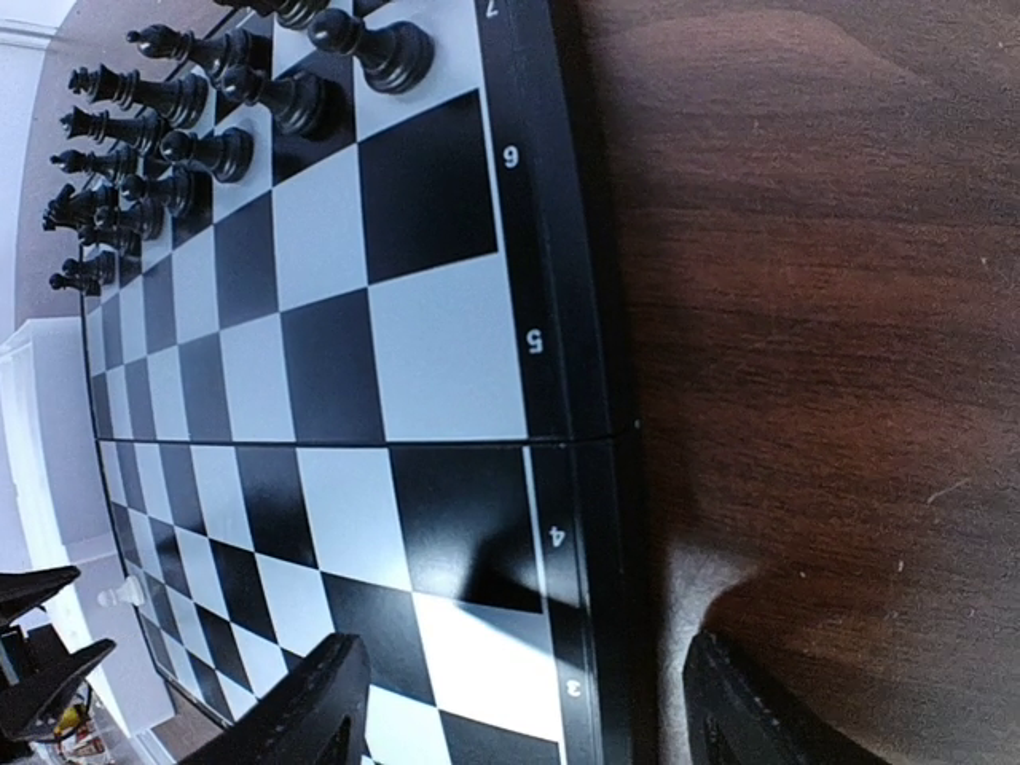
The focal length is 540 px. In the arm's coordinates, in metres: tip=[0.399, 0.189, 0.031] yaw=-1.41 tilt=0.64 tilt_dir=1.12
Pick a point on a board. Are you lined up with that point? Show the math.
Board: pixel (362, 407)
Spot straight below the gripper: (534, 662)
Error right in the image ≈ -0.039 m
Error up in the image ≈ 0.049 m
Image right, in the arm's axes = (cos(yaw), sin(yaw)) = (cos(-1.41), sin(-1.41)) = (0.160, -0.987)
Image up, in the arm's axes = (-sin(yaw), cos(yaw)) = (0.987, 0.160)
Move = error right × image right + error up × image up = -0.039 × (0.160, -0.987) + 0.049 × (0.987, 0.160) = (0.042, 0.046) m
Target = tip + move = (0.399, 0.189) + (0.042, 0.046) = (0.441, 0.235) m
Length of the move = √(0.042² + 0.046²) = 0.062 m
Lined up (within 0.02 m)? 0.062 ≥ 0.02, so no
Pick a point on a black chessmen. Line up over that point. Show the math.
Black chessmen: pixel (394, 54)
Spot straight below the gripper: (534, 662)
Error right in the image ≈ -0.022 m
Error up in the image ≈ 0.117 m
Image right, in the arm's axes = (cos(yaw), sin(yaw)) = (cos(-1.41), sin(-1.41)) = (0.160, -0.987)
Image up, in the arm's axes = (-sin(yaw), cos(yaw)) = (0.987, 0.160)
Move = error right × image right + error up × image up = -0.022 × (0.160, -0.987) + 0.117 × (0.987, 0.160) = (0.112, 0.040) m
Target = tip + move = (0.399, 0.189) + (0.112, 0.040) = (0.511, 0.229) m
Length of the move = √(0.112² + 0.040²) = 0.119 m
Lined up before the move (within 0.02 m)? 0.119 ≥ 0.02, so no
